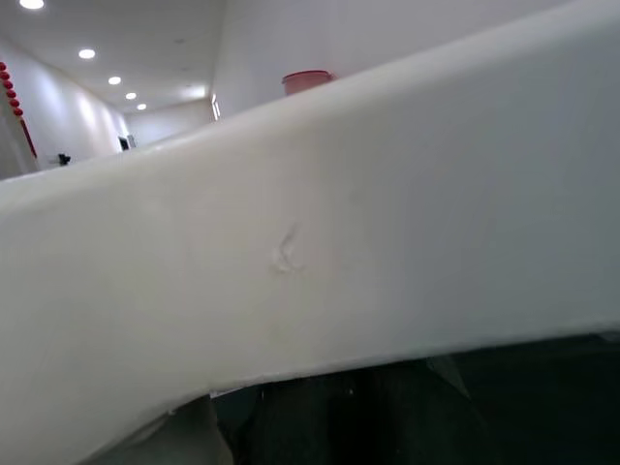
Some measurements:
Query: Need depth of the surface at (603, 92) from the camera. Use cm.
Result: 7.2 cm
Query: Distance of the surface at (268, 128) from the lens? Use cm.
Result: 6.4 cm
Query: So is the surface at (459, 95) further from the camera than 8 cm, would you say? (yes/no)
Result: No
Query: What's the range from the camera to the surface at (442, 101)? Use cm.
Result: 6.1 cm
